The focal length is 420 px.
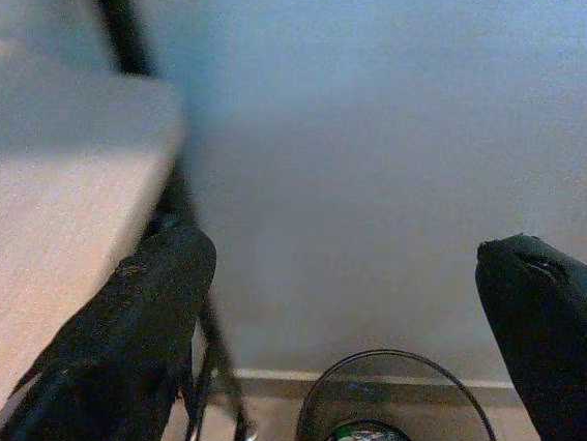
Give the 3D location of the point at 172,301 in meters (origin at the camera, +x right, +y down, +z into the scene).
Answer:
(-0.022, 0.015, 0.078)

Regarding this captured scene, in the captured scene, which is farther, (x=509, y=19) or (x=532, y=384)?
(x=509, y=19)

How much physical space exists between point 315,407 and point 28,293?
1.996ft

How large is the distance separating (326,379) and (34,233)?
560 mm

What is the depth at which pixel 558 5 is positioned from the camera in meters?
0.310

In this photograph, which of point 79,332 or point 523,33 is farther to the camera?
point 523,33

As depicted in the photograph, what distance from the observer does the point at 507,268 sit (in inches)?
3.43

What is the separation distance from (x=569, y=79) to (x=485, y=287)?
1.131 ft

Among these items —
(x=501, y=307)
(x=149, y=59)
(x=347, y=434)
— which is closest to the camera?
(x=501, y=307)

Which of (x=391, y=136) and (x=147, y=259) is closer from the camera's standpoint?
(x=147, y=259)

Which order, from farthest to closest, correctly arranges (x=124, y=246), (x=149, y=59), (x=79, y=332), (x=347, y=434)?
1. (x=347, y=434)
2. (x=149, y=59)
3. (x=124, y=246)
4. (x=79, y=332)

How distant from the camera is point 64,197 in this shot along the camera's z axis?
0.200 m

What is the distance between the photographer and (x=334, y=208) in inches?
19.06

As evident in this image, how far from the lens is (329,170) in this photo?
444mm

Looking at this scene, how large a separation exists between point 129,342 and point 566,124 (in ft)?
1.417

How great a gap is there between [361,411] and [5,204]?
74.5 cm

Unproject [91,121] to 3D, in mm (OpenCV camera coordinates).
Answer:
(-113, -55, 244)

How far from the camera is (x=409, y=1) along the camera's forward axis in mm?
316

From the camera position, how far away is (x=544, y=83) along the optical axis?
35.5cm

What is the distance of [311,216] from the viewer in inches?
19.56

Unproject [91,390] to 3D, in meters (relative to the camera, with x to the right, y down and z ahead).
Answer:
(-0.028, 0.023, 0.060)

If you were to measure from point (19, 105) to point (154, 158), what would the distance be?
0.102 meters

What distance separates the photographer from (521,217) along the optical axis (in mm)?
466
